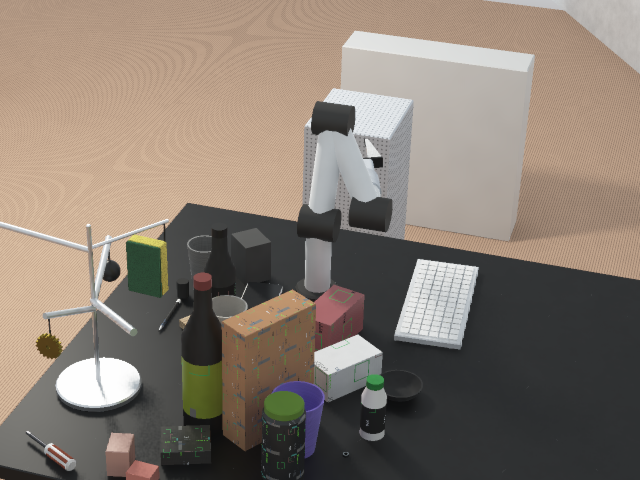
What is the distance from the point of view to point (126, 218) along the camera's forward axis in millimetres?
4664

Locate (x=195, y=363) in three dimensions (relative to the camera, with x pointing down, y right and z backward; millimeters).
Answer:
(207, -209, -2256)

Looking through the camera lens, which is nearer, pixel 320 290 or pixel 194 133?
pixel 320 290

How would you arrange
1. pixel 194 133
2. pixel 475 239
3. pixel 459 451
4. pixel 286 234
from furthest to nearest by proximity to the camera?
pixel 194 133 → pixel 475 239 → pixel 286 234 → pixel 459 451

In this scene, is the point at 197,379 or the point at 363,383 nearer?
the point at 197,379

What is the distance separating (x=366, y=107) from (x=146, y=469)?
175.9cm

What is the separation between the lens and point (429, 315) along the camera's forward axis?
2.658 meters

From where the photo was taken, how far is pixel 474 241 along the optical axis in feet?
15.064

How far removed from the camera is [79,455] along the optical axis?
7.474ft

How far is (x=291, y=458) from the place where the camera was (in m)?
2.183

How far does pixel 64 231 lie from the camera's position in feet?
15.003

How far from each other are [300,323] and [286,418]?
191 mm

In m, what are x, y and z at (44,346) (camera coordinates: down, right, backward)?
(0.182, -0.471, -2.301)

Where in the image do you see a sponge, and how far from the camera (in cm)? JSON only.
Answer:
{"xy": [147, 266], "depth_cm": 234.1}

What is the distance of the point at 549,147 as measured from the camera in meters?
5.256

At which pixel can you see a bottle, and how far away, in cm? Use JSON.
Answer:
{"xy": [373, 409], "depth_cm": 230.1}

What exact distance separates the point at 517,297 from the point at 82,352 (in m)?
0.885

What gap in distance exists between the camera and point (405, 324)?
8.620 ft

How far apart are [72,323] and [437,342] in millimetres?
1788
